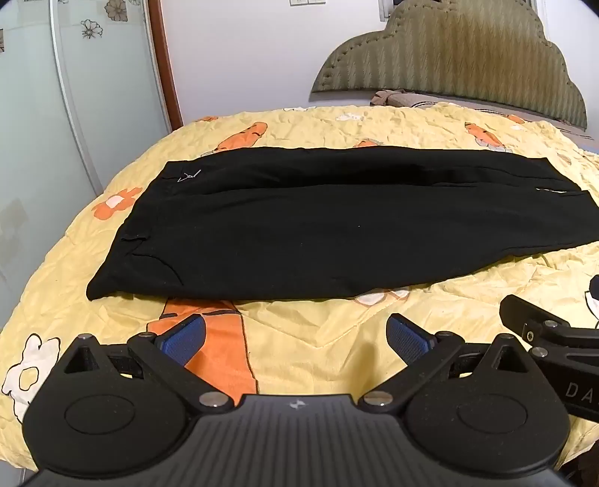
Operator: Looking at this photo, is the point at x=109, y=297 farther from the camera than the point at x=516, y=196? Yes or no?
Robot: No.
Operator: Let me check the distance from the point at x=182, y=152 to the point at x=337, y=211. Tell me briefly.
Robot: Close to 39.6 centimetres.
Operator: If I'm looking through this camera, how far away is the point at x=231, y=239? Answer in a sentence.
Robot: The camera is 26.1 centimetres from the point at x=231, y=239.
